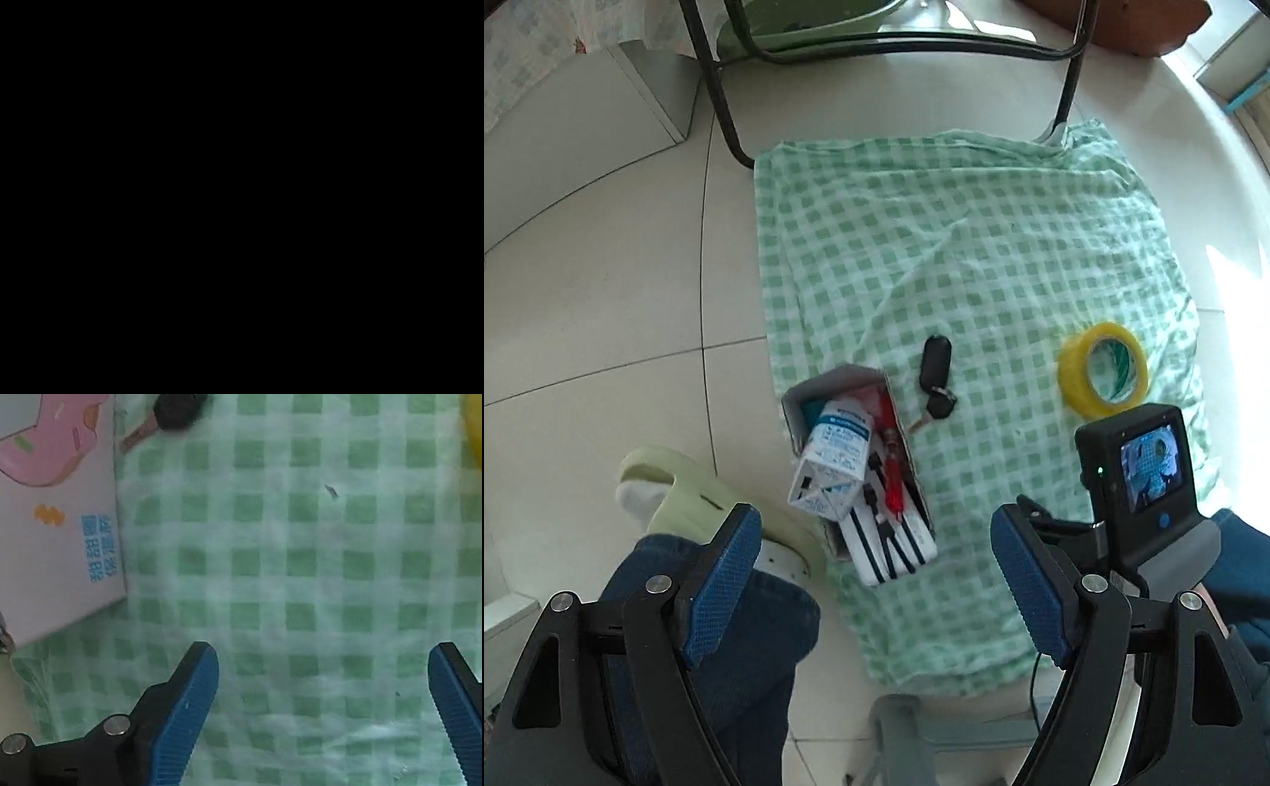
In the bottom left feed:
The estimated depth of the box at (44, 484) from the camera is 6.4 in.
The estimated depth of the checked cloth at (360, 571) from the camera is 7.3 in.
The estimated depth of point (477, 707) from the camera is 2.9 in.
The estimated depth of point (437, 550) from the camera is 6.7 in.
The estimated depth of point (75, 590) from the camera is 7.3 in.
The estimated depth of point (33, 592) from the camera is 6.2 in.
